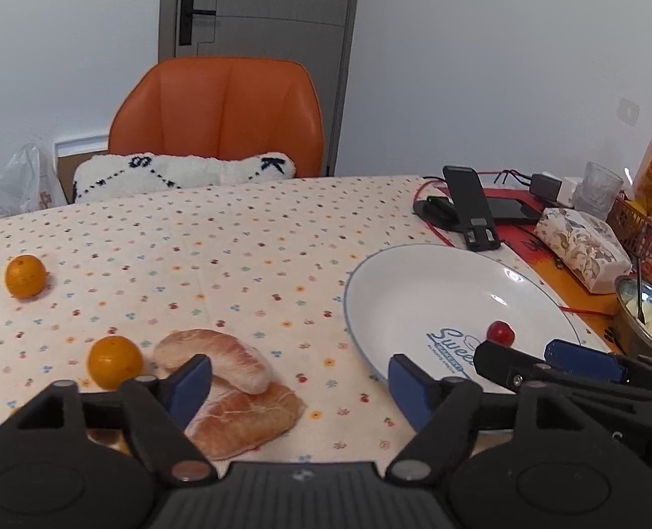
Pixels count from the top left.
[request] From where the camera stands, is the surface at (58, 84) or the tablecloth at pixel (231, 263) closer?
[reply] the tablecloth at pixel (231, 263)
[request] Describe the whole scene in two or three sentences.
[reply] A table covered with a light cloth holds some orange fruit, peeled citrus pieces, a large white plate with a small red item on it, and assorted things at the right side. Black gripper parts with blue pads reach in from the bottom of the view. Behind the table are an orange chair, a grey door and a pale wall.
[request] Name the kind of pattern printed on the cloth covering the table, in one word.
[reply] Floral
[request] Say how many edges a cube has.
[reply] 12 edges
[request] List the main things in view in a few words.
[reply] Orange fruit, peeled citrus, plate, glass, chair, door, gripper
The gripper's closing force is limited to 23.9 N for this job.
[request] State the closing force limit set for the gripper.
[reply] 23.9 N
